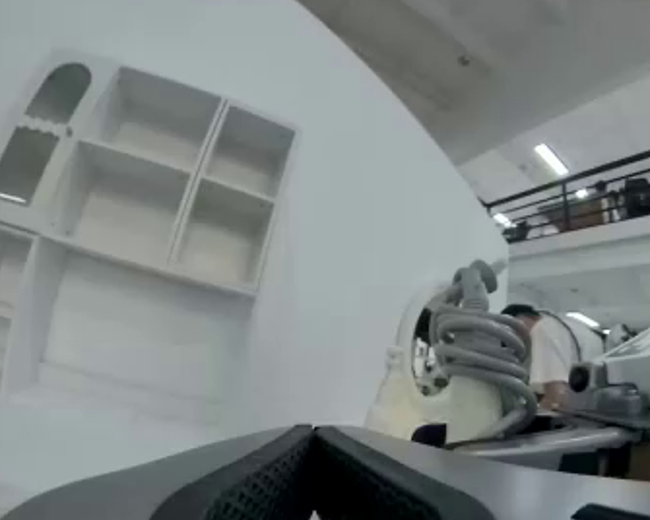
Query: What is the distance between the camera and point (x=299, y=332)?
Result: approx. 1.175 m
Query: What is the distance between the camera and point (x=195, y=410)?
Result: approx. 0.954 m
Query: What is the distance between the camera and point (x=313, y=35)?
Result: approx. 1.465 m
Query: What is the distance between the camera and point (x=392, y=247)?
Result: approx. 1.478 m
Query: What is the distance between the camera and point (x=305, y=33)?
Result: approx. 1.440 m
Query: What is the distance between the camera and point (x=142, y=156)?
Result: approx. 0.800 m
